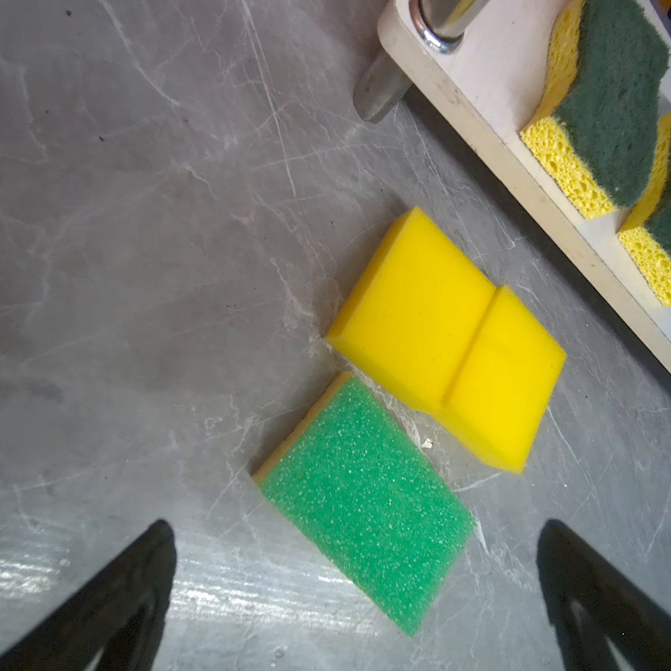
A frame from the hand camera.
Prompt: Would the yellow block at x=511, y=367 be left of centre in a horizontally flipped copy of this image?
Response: Yes

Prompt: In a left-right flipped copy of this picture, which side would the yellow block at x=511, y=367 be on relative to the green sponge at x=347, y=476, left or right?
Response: Left

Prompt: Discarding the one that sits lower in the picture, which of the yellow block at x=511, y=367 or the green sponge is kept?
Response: The yellow block

